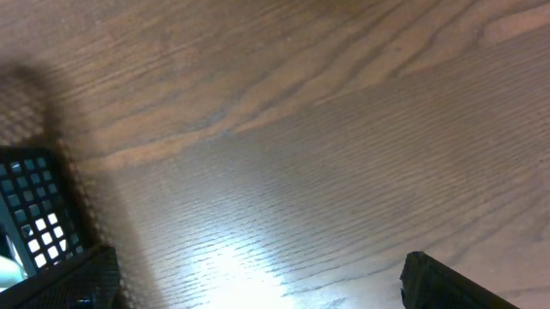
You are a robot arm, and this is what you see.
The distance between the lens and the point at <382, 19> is 10.6 in.
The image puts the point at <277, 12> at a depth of 10.6 in.
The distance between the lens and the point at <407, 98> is 10.9 in.
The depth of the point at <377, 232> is 11.5 in.
